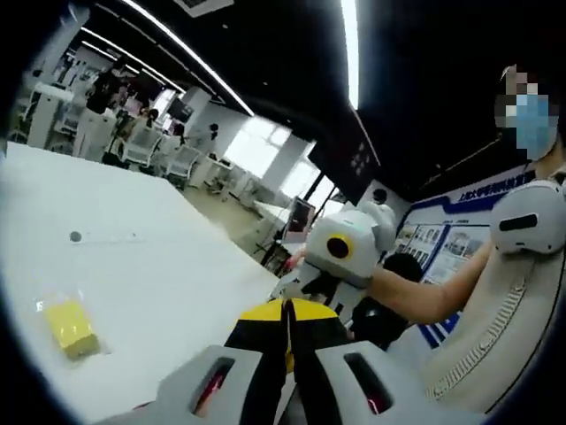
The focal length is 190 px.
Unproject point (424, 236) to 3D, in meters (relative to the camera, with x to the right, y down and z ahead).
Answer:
(2.222, 0.385, 2.411)

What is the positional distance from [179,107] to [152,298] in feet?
11.842

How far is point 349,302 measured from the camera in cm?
16.1

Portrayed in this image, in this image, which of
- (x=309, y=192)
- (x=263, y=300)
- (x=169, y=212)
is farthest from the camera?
(x=309, y=192)

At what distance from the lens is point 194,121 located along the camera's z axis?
5.460 meters

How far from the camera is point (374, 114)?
2.462 m

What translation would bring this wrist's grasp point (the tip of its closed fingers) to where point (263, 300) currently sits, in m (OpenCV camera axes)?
(-0.072, 0.243, 0.453)

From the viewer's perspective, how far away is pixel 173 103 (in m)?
2.511

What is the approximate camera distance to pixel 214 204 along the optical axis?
3.841 metres

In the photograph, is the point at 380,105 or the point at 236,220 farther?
the point at 236,220

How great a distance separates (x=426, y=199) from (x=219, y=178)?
490.4cm

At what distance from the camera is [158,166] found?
2.442 metres

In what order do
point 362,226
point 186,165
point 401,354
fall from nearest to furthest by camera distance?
point 362,226 → point 401,354 → point 186,165

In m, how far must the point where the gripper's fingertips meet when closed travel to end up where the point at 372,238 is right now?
0.090

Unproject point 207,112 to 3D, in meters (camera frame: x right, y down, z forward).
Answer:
(-2.812, -3.594, 5.566)

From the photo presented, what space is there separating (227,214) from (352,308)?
3.817 m

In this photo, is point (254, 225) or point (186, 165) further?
point (254, 225)

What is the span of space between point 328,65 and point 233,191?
157.04 inches

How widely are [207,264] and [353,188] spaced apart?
886mm

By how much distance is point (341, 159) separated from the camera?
34.65 inches

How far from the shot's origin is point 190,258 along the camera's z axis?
1.785 ft

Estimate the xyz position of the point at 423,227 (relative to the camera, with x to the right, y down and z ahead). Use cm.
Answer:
(239.5, 24.7, 263.8)

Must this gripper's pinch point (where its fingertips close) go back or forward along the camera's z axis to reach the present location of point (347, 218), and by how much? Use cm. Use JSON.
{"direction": "forward", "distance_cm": 4.6}

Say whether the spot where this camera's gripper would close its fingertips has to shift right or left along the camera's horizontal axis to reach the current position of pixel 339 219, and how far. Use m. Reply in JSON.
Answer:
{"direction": "right", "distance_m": 0.051}

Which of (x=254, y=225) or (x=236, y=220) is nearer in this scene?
(x=236, y=220)

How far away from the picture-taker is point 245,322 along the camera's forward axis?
0.077 meters

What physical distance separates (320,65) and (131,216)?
113.15 inches
